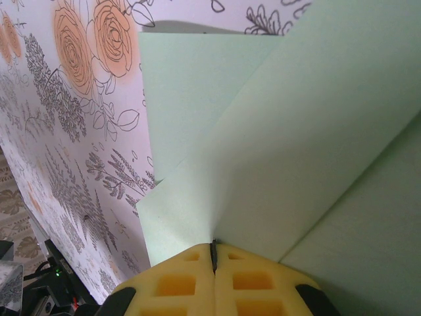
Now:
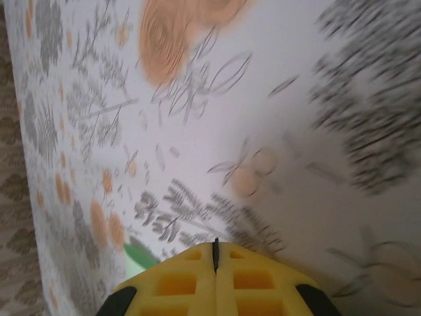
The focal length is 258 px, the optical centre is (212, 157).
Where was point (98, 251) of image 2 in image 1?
[79, 105]
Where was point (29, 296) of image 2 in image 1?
[10, 205]
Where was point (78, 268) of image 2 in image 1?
[54, 153]
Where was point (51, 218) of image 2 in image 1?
[5, 100]
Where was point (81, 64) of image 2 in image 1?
out of view
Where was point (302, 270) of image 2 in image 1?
on the gripper
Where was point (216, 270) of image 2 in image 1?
on the gripper
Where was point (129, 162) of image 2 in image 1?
out of view
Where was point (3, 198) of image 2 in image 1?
out of view
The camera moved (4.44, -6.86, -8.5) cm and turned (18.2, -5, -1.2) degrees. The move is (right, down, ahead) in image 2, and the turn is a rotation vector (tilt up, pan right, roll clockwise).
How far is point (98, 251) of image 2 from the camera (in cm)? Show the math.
In image 1: (79, 105)
Lens distortion: small
Without the rotation = (79, 105) rotated by (-18.2, 5, 1.2) degrees = (108, 186)
Parallax in y = 186 - 251 = -65 px
Pixels from centre = 186 - 157 = 29 px
Depth = (focal length × move down - pixels from centre × move ahead) / parallax = (258 × (-6.86) - 29 × (-8.5)) / (-65) = (-1769.88 - (-246.5)) / (-65) = -1523.38 / (-65) = 23.4 cm
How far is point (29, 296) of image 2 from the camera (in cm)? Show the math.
In image 1: (10, 205)
Lens distortion: small
Without the rotation = (10, 205) rotated by (-18.2, 5, 1.2) degrees = (22, 287)
Parallax in y = 287 - 296 = -9 px, too small to triangulate
Depth ≈ 66.4 cm
